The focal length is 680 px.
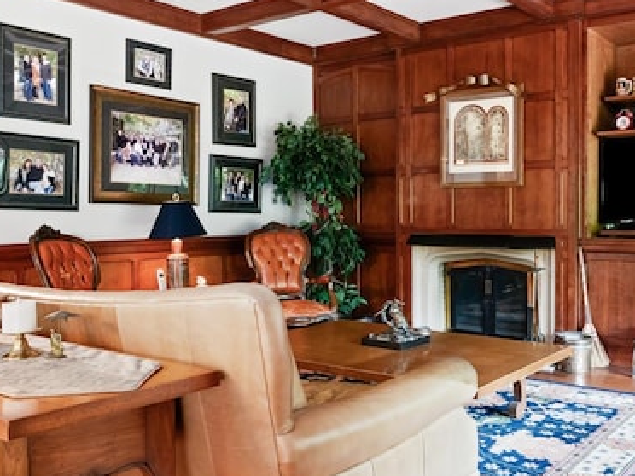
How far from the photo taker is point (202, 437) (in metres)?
1.73

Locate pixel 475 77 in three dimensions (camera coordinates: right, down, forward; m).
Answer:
(1.31, -1.32, 5.56)

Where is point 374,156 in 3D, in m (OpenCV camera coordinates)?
(0.54, -0.76, 6.37)

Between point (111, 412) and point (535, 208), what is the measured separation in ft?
14.5

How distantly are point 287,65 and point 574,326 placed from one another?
3568mm

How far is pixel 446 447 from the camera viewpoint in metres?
2.18

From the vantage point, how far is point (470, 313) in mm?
5782

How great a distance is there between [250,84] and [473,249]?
247 centimetres

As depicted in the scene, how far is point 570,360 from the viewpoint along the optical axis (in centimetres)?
478

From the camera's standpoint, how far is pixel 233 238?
6.09 meters

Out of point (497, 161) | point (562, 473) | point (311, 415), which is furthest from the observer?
point (497, 161)

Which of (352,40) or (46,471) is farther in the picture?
(352,40)

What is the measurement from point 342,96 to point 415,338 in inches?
142

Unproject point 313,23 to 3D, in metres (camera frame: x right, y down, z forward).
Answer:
(-0.02, -1.80, 5.83)

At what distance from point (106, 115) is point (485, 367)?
11.4 ft

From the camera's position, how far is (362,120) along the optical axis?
644 cm

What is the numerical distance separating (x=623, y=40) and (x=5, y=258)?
4853 millimetres

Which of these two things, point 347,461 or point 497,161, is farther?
point 497,161

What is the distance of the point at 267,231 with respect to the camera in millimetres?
5833

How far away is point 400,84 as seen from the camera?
6050mm

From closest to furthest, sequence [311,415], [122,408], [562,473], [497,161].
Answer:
1. [122,408]
2. [311,415]
3. [562,473]
4. [497,161]

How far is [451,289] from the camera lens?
5.91 m

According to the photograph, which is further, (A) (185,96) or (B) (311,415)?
(A) (185,96)
